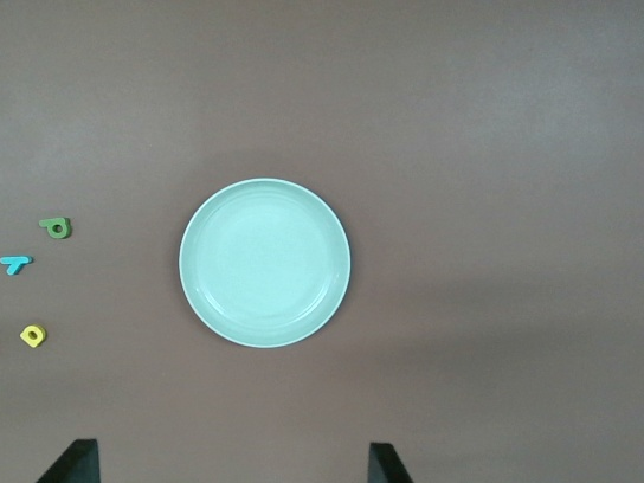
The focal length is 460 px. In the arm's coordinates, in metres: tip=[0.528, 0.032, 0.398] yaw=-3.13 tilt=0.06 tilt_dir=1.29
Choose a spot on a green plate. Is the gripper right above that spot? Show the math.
Green plate: at (263, 264)
Spot straight below the gripper: (261, 278)
Gap right in the image ≈ 0.003 m
Gap up in the image ≈ 0.016 m
Image right, in the arm's axes = (cos(yaw), sin(yaw)) = (cos(-3.13), sin(-3.13)) = (-1.000, -0.012)
Image up, in the arm's axes = (-sin(yaw), cos(yaw)) = (0.012, -1.000)
Move = gap right · image right + gap up · image up = 0.003 · (-1.000, -0.012) + 0.016 · (0.012, -1.000) = (-0.003, -0.016) m
Goal = tip + move = (0.528, 0.032) + (-0.003, -0.016) = (0.525, 0.016) m
Distance to move = √((-0.003)² + (-0.016)²) = 0.016 m
Lined up (within 0.02 m)? 0.016 < 0.02, so yes
